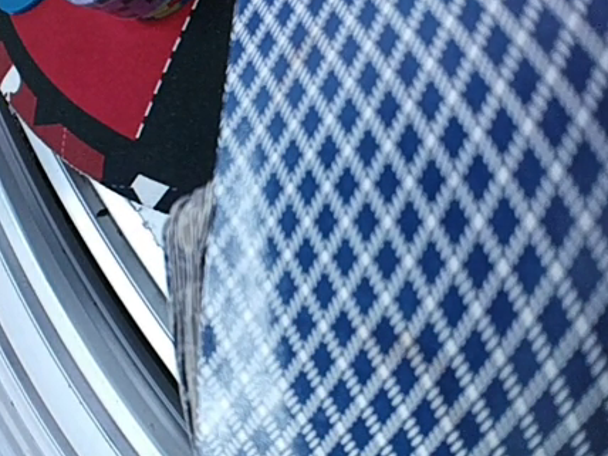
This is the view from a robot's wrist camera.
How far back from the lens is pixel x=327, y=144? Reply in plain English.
From the lens, pixel x=327, y=144 is about 4.1 cm away.
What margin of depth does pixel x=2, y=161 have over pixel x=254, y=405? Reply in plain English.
Measured from the camera, pixel x=2, y=161 sits behind pixel x=254, y=405 by 13.7 cm.
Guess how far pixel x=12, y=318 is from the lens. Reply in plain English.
Relative to the camera, pixel x=12, y=318 sits at a depth of 17.2 cm.
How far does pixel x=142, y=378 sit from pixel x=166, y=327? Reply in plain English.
The straight-line distance between pixel x=166, y=327 and pixel x=142, y=378 is 2.1 cm.
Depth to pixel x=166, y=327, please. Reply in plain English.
The distance from the camera to pixel x=166, y=327 is 16.9 cm.
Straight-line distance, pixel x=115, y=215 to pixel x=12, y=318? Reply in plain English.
Between pixel x=115, y=215 and pixel x=12, y=318, the distance is 6.3 cm.
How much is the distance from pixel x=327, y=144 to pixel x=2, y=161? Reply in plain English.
The distance of pixel x=327, y=144 from pixel x=2, y=161 is about 19.6 cm.
